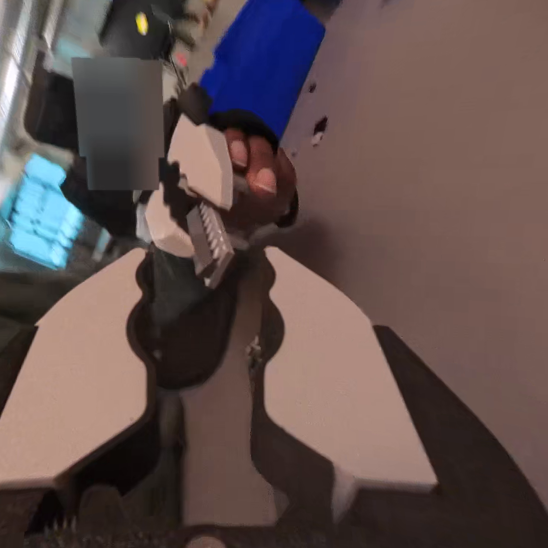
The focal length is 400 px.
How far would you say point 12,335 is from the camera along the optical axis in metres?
0.393

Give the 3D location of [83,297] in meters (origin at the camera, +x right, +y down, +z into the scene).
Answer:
(-0.050, 0.006, 0.095)

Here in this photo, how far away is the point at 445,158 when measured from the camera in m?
0.268

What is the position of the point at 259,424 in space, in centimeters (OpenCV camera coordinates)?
(-0.4, 2.8, 7.5)

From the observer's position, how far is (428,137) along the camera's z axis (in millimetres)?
289

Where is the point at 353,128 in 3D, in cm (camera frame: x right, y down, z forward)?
(6.3, -12.9, 37.9)

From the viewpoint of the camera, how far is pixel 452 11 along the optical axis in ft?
1.085

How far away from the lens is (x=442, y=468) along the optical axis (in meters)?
0.069

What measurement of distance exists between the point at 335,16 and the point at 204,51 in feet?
3.211

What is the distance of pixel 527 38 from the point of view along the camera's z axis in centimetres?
25.7

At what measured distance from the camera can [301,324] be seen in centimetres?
9.6

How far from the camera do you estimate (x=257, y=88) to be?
0.504 meters

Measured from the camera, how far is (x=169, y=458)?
366 mm

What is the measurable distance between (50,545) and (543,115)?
262mm
